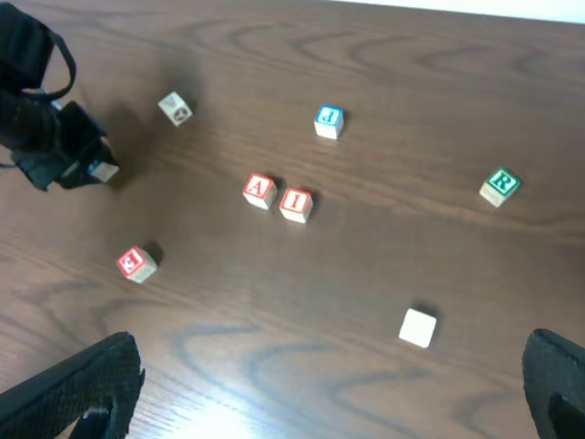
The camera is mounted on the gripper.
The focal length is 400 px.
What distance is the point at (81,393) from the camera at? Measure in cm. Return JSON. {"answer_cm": 7.9}
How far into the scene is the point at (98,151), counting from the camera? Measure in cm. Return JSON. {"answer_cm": 51.0}
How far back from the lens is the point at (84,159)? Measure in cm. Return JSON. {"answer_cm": 50.0}
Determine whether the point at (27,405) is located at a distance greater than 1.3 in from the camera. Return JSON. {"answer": true}
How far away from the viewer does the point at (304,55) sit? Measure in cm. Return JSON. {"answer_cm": 61.2}
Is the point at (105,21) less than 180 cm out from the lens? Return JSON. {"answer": true}
